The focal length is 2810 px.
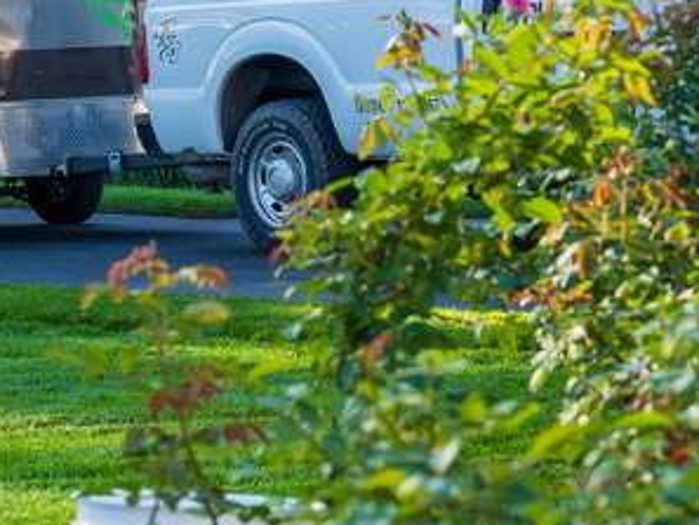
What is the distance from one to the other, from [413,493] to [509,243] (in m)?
1.85

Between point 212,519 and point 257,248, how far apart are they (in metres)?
11.5

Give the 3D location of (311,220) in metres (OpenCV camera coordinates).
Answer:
(-0.06, -0.06, 4.17)

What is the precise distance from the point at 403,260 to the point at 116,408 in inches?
179

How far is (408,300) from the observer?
413 centimetres

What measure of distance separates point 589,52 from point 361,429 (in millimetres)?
1560

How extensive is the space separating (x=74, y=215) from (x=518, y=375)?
9234 millimetres

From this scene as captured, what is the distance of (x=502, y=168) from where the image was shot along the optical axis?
4.25m

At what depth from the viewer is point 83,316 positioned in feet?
36.3

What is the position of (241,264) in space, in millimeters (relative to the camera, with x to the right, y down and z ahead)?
(-546, 12, 14138)

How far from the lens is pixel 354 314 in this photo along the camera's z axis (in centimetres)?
413

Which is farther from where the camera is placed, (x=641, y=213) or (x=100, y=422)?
(x=100, y=422)

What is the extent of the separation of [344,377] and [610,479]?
4.06ft

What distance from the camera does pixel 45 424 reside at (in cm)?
825

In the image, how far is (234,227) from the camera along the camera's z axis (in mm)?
16704

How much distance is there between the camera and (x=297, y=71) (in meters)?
15.4

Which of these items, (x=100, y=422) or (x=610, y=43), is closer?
(x=610, y=43)

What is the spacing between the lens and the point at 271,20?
15.2 meters

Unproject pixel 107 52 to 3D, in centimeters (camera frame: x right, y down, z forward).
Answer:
(-147, -127, 1702)

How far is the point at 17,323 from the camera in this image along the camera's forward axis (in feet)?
36.4
